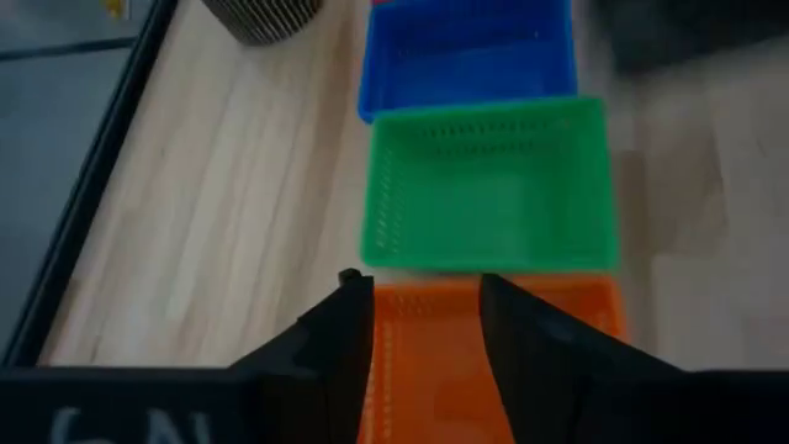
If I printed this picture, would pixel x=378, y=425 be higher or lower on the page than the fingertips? lower
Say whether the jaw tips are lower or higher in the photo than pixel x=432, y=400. higher
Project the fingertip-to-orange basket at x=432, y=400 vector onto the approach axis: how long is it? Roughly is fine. 13 cm
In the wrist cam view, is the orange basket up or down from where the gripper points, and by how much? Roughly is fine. 16 cm down
